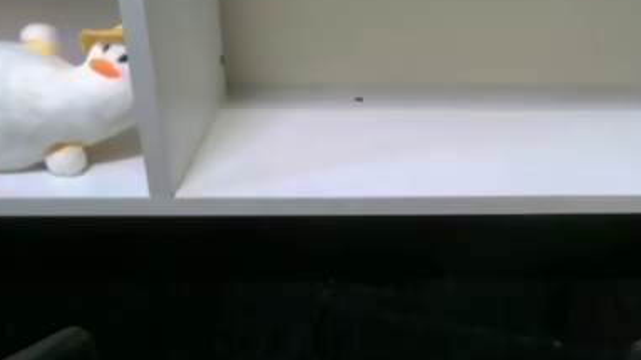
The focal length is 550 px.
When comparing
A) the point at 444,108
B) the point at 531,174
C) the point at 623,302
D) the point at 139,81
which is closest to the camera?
the point at 139,81

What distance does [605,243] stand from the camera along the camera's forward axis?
0.428m

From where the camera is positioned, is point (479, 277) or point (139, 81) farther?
point (479, 277)

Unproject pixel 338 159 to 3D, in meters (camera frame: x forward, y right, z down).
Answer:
(0.341, 0.012, -0.013)

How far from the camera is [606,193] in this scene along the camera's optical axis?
0.299m

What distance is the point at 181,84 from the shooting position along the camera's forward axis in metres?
0.326

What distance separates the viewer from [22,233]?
471 millimetres

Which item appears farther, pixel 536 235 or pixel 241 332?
pixel 536 235

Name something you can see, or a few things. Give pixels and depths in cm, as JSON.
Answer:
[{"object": "white shelf", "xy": [499, 154], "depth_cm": 34.6}]

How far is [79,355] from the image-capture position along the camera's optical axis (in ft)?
0.304

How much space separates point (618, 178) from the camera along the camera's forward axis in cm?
31.5

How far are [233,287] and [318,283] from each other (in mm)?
61

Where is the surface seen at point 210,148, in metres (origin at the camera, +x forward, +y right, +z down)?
(0.359, -0.070, -0.021)

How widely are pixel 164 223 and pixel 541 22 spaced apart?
0.358 meters

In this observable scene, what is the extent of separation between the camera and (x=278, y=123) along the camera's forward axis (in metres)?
0.399

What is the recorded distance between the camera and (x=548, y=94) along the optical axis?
0.453 metres

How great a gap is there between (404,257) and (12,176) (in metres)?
0.269

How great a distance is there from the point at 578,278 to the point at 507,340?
0.092 m
